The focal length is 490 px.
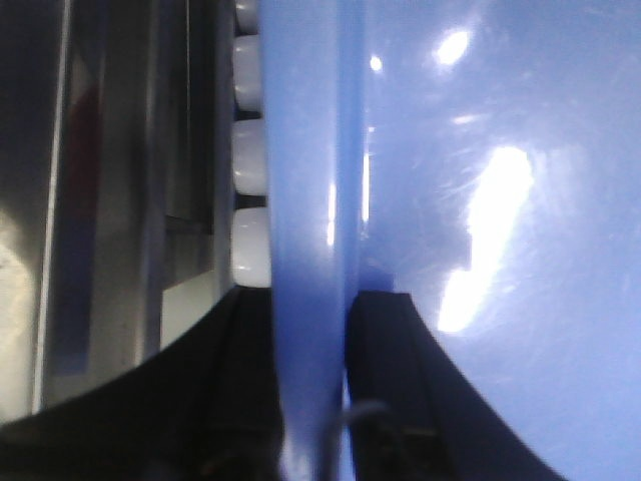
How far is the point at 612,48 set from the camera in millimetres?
135

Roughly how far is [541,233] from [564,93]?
0.128 feet

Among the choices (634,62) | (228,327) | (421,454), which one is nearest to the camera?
(421,454)

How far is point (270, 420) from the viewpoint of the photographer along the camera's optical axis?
0.070 m

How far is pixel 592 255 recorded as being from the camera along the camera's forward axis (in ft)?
0.460

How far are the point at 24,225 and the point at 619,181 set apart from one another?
181 millimetres

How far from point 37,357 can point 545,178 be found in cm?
16.5

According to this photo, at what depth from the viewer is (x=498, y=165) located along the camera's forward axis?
13.9 cm

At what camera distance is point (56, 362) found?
168 millimetres

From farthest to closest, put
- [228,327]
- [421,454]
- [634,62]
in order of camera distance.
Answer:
[634,62] > [228,327] > [421,454]

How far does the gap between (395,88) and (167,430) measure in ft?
0.356

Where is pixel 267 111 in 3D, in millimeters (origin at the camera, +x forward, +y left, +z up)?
(93, 8, 20)

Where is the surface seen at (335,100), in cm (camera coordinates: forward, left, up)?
(9.4, -0.5, 2.2)

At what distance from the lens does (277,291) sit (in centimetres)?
9.6

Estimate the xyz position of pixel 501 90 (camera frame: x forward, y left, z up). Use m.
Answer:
(0.137, -0.053, 0.035)

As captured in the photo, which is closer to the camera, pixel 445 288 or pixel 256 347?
pixel 256 347

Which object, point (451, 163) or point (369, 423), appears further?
point (451, 163)

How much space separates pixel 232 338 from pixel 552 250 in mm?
98

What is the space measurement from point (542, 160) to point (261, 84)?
8.7 cm

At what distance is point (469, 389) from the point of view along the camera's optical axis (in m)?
0.077

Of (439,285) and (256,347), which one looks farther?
(439,285)

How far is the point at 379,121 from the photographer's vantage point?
141 mm

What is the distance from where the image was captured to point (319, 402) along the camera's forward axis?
0.318 feet
